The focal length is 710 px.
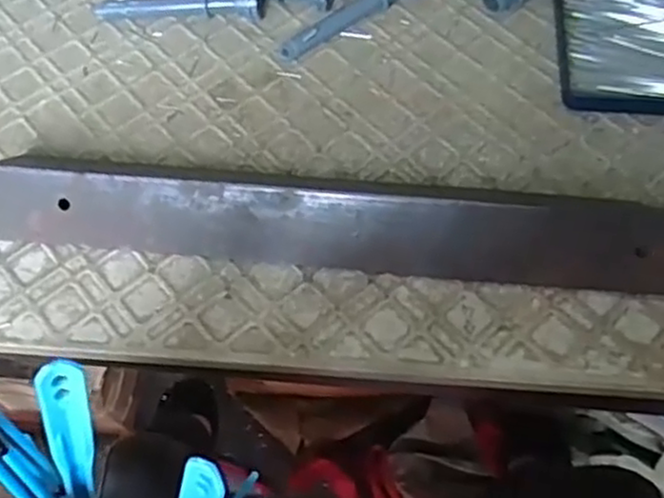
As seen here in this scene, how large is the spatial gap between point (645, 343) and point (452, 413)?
660mm

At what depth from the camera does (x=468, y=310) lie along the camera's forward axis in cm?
31.5

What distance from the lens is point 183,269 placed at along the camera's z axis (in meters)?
0.326

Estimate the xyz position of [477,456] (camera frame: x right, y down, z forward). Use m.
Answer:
(0.188, 0.269, 0.940)

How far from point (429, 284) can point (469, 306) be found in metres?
0.020

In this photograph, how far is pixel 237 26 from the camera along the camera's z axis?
396mm

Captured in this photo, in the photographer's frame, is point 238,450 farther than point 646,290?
Yes

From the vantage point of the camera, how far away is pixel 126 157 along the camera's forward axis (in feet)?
1.169

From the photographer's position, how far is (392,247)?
320 mm

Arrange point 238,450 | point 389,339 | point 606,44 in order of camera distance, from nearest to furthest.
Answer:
point 389,339, point 606,44, point 238,450

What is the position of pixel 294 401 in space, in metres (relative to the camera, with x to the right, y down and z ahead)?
(-0.054, 0.220, 1.040)

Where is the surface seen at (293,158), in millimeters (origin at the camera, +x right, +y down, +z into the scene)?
(-19, -45, 354)

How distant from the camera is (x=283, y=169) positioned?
352 mm

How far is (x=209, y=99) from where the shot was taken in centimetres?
37.1

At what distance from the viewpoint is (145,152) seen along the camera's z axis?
0.357 meters

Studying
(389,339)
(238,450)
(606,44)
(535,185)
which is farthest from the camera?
(238,450)

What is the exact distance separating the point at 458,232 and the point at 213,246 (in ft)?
0.362

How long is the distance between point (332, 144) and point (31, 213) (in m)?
0.147

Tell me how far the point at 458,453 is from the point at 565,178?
26.39 inches

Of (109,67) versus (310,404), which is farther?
(310,404)

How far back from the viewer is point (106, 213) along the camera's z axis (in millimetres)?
323

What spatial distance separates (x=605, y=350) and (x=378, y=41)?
7.83 inches

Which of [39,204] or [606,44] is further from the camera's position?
[606,44]
